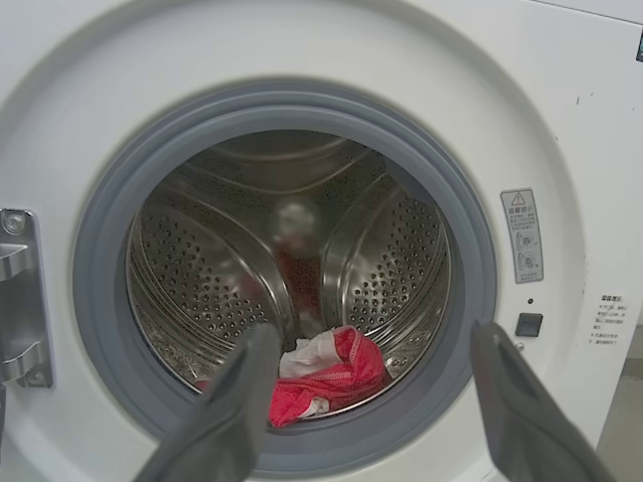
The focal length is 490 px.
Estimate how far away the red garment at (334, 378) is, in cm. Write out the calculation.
Actual span ≈ 13.5 cm
Edges: (281, 426), (374, 343)
Apparent span = √((374 - 281)² + (426 - 343)²) = 125 px
Distance from the camera = focal length × actual span / apparent span = 490 × 13.5 / 125 = 52.9 cm
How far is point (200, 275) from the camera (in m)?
0.77
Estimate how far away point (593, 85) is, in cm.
36.3
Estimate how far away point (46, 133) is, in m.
0.35
